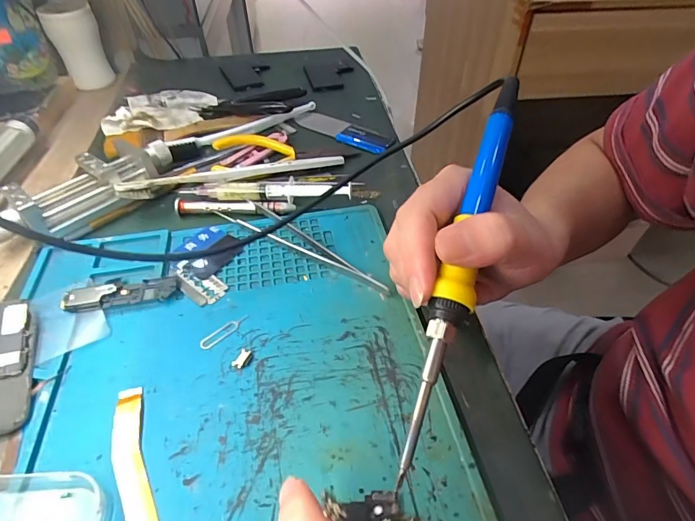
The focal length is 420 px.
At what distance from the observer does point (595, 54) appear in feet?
2.33

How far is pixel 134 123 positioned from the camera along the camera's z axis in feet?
1.35

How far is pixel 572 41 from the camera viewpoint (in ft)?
2.27

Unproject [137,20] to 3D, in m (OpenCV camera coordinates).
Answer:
(-0.260, -0.297, 0.515)

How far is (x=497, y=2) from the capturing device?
770mm

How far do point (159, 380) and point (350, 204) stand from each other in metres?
0.18

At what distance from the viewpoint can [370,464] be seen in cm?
19.9

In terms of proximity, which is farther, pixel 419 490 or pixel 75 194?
pixel 75 194

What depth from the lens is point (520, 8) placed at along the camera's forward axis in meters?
0.66

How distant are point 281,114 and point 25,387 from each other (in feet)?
1.02

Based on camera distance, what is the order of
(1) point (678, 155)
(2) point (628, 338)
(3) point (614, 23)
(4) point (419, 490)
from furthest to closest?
(3) point (614, 23)
(2) point (628, 338)
(1) point (678, 155)
(4) point (419, 490)

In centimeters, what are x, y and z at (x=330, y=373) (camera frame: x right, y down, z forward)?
(-1.0, 6.4, 23.4)

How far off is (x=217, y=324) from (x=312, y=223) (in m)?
0.11

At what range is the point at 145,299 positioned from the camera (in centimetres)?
26.6

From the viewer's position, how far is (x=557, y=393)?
0.44 m

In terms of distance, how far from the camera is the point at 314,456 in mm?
203

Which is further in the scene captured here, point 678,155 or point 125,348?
point 678,155

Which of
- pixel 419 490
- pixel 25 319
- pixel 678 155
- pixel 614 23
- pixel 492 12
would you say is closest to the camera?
pixel 419 490

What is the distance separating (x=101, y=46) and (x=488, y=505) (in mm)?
599

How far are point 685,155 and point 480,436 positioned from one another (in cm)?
25.1

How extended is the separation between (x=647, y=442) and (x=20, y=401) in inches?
15.68

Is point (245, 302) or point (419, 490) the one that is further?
point (245, 302)

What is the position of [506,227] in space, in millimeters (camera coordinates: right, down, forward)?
(70, -14, 184)
